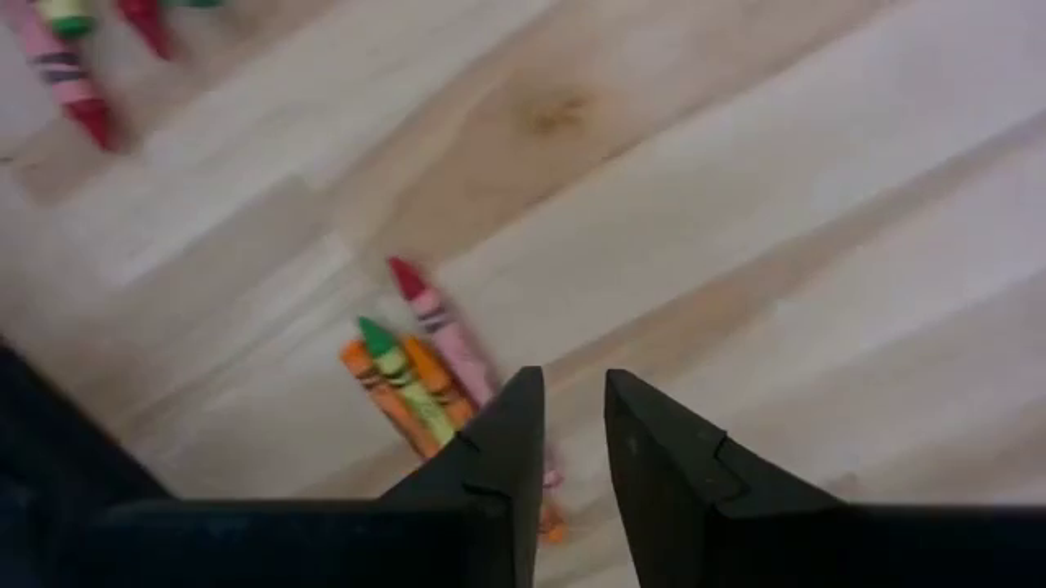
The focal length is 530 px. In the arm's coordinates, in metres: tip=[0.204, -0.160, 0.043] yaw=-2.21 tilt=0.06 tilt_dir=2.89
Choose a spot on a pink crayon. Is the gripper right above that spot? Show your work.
Pink crayon: at (442, 325)
Where the gripper would land: (558, 293)
Error right in the picture ≈ -0.034 m
Error up in the picture ≈ -0.008 m
Picture right, in the arm's axes = (cos(yaw), sin(yaw)) = (cos(-2.21), sin(-2.21)) = (-0.597, -0.803)
Picture up, in the arm's axes = (-sin(yaw), cos(yaw)) = (0.803, -0.597)
Move = error right × picture right + error up × picture up = -0.034 × (-0.597, -0.803) + (-0.008) × (0.803, -0.597) = (0.014, 0.032) m
Goal = tip + move = (0.204, -0.160) + (0.014, 0.032) = (0.218, -0.128) m
Distance to move = √(0.014² + 0.032²) = 0.035 m
Lined up (within 0.02 m)? 0.035 ≥ 0.02, so no
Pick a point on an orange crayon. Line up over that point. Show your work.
Orange crayon: at (357, 360)
Where the gripper would land: (558, 293)
Error right in the picture ≈ -0.061 m
Error up in the picture ≈ -0.019 m
Picture right, in the arm's axes = (cos(yaw), sin(yaw)) = (cos(-2.21), sin(-2.21)) = (-0.597, -0.803)
Picture up, in the arm's axes = (-sin(yaw), cos(yaw)) = (0.803, -0.597)
Move = error right × picture right + error up × picture up = -0.061 × (-0.597, -0.803) + (-0.019) × (0.803, -0.597) = (0.021, 0.060) m
Goal = tip + move = (0.204, -0.160) + (0.021, 0.060) = (0.225, -0.100) m
Distance to move = √(0.021² + 0.060²) = 0.064 m
Lined up before moving (within 0.02 m)? 0.064 ≥ 0.02, so no
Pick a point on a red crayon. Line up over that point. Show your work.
Red crayon: at (53, 57)
Where the gripper would land: (558, 293)
Error right in the picture ≈ -0.125 m
Error up in the picture ≈ 0.066 m
Picture right, in the arm's axes = (cos(yaw), sin(yaw)) = (cos(-2.21), sin(-2.21)) = (-0.597, -0.803)
Picture up, in the arm's axes = (-sin(yaw), cos(yaw)) = (0.803, -0.597)
Move = error right × picture right + error up × picture up = -0.125 × (-0.597, -0.803) + 0.066 × (0.803, -0.597) = (0.128, 0.061) m
Goal = tip + move = (0.204, -0.160) + (0.128, 0.061) = (0.332, -0.099) m
Distance to move = √(0.128² + 0.061²) = 0.142 m
Lined up before moving (within 0.02 m)? 0.142 ≥ 0.02, so no
